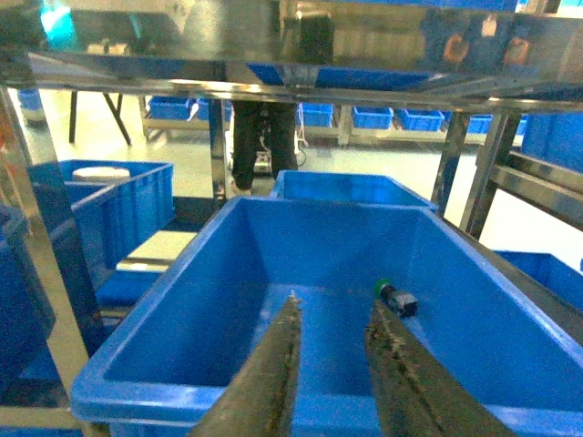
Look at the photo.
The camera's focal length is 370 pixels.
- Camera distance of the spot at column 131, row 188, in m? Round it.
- 0.79 m
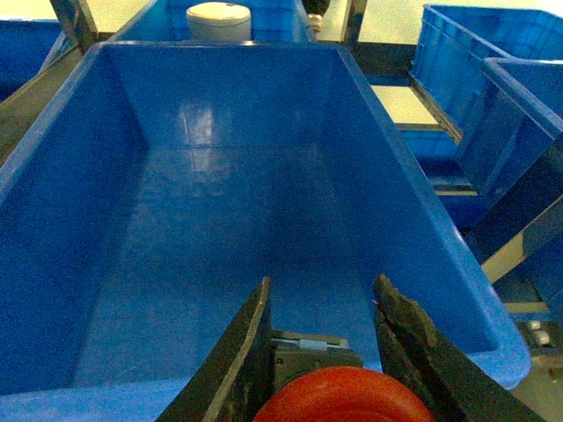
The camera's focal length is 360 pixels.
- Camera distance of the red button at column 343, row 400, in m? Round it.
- 0.06 m
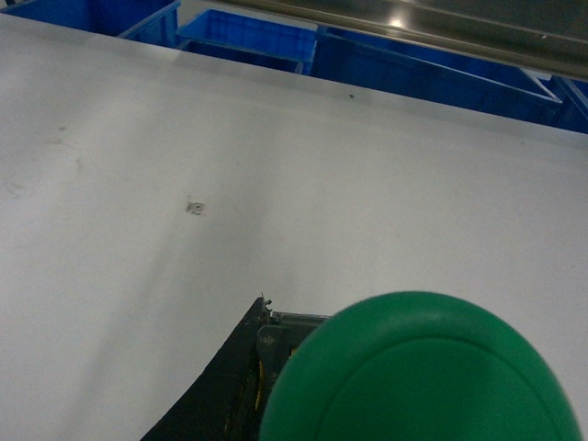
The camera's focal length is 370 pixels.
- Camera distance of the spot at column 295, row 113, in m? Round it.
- 0.40 m
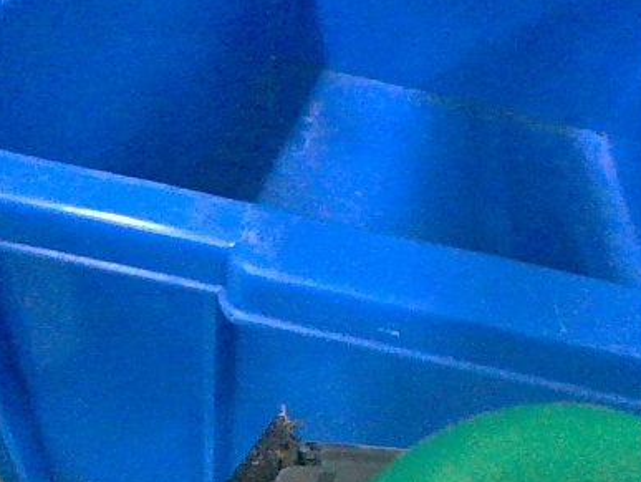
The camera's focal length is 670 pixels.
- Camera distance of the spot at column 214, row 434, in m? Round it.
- 0.19 m
